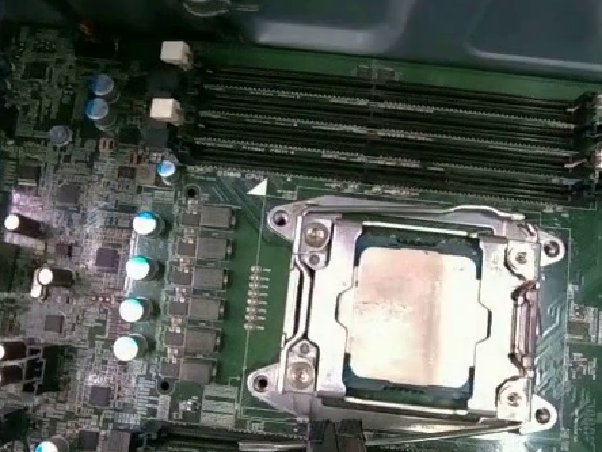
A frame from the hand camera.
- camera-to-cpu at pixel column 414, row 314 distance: 17.6 cm.
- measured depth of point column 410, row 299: 17.6 cm.
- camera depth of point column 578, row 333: 18.3 cm.
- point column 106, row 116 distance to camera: 18.7 cm.
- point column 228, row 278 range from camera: 18.6 cm.
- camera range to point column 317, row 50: 20.1 cm.
